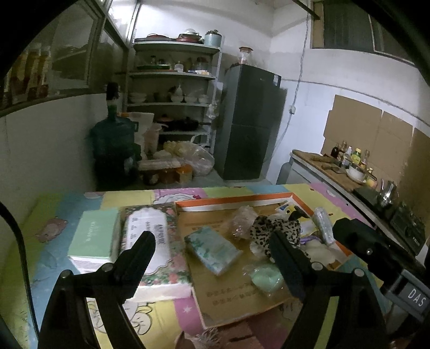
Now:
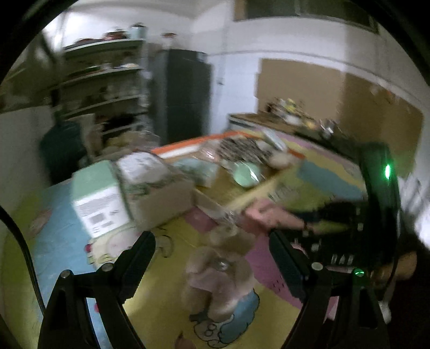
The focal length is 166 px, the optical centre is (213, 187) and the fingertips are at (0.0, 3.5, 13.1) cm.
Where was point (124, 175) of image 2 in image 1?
[123, 245]
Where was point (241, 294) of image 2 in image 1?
out of view
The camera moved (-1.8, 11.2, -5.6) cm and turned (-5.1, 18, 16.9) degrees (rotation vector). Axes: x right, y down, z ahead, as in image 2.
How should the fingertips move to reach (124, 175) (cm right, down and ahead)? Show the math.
In image 1: (123, 245)
Lens distortion: too large to triangulate
Estimated depth: about 20.2 cm
Right of the camera: about -12.1 cm
Down from the camera: about -1.6 cm
From the fingertips = (right, down, depth) - fingertips = (-12.1, -1.6, 20.2) - (0.0, 3.5, 13.1) = (-12.1, -5.1, 7.1) cm
If I closed now, would that point be between the fingertips? no
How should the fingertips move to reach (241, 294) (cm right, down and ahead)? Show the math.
In image 1: out of view, so can't triangulate
Estimated depth: about 12.0 cm
Right of the camera: about 2.4 cm
Down from the camera: about 9.3 cm
From the fingertips = (right, down, depth) - fingertips = (2.4, 9.3, 12.0) - (0.0, 3.5, 13.1) = (2.4, 5.8, -1.1) cm
If I closed now, would that point be between the fingertips? no
